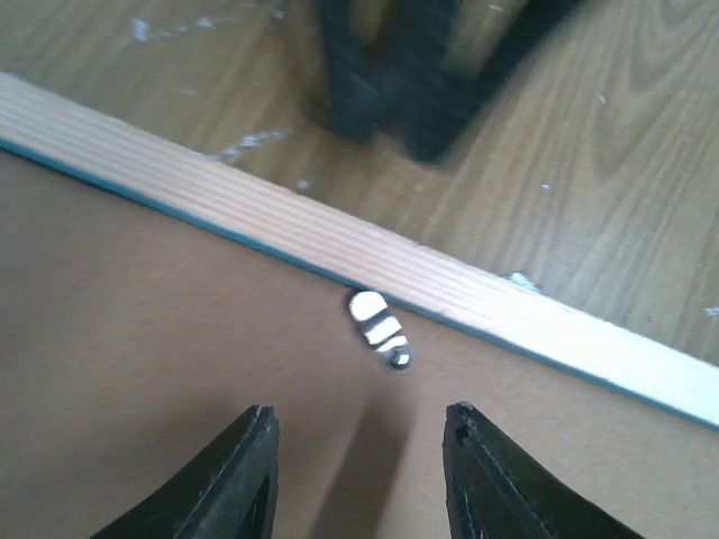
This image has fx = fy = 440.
<question>What distance separates the point at (164, 285) from the camera (centimeters)?</question>
<answer>11.1 centimeters</answer>
<question>Which one is farther, camera-wise: the point at (692, 340) or the point at (90, 494)?</question>
<answer>the point at (692, 340)</answer>
<question>what is distance between the point at (698, 209) and the point at (524, 183)
Report lengths in centimeters.</question>
<answer>6.3 centimeters</answer>
